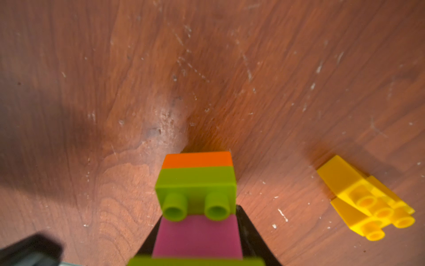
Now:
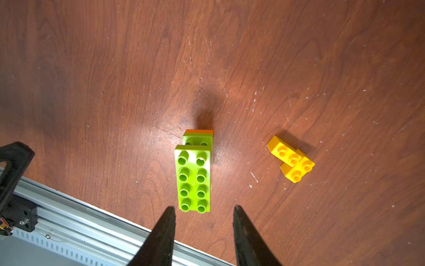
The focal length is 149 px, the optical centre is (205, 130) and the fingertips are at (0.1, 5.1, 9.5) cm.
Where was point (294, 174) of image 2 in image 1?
[371, 229]
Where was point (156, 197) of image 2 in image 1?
[122, 242]
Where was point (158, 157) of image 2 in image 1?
[114, 192]
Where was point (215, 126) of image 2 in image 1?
[220, 141]
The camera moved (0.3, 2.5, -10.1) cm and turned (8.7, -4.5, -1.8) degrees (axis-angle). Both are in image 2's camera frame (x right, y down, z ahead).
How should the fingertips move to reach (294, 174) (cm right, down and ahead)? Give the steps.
In image 1: (371, 229)
Lens distortion: small
Without the rotation = (371, 229) rotated by (-8.7, 4.5, 1.8) degrees = (422, 287)
Parallax in x = 422 − 294 = 128 px
Pixels from centre = 422 − 205 = 217 px
Depth = (focal length × move right − pixels from centre × move ahead) ÷ parallax = (149 × 0.3 − 217 × (-10.1)) ÷ 128 = (44.7 − (-2191.7)) ÷ 128 = 2236.4 ÷ 128 = 17.5 cm
Right of the camera ≈ 10.5 cm
Down from the camera ≈ 4.8 cm
From the fingertips = (right, down, depth) − fingertips = (10.5, 4.8, 17.5) − (0.1, 5.1, 9.5) = (10.4, -0.3, 8.0) cm
If I closed now, would that point be between the fingertips? no
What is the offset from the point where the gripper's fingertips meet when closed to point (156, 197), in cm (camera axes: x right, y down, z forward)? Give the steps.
In image 1: (122, 242)
Lens distortion: small
Without the rotation = (122, 242) rotated by (-8.7, 4.5, 1.8) degrees = (123, 273)
Parallax in y = 273 − 197 = 76 px
Pixels from centre = 273 − 130 = 143 px
Depth = (focal length × move down − pixels from centre × move ahead) ÷ parallax = (149 × 2.5 − 143 × (-10.1)) ÷ 76 = (372.5 − (-1444.3)) ÷ 76 = 1816.8 ÷ 76 = 23.9 cm
Right of the camera ≈ -7.9 cm
Down from the camera ≈ 10.0 cm
From the fingertips = (right, down, depth) − fingertips = (-7.9, 10.0, 23.9) − (0.1, 5.1, 9.5) = (-8.0, 4.9, 14.4) cm
If I closed now, would that point be between the fingertips? no
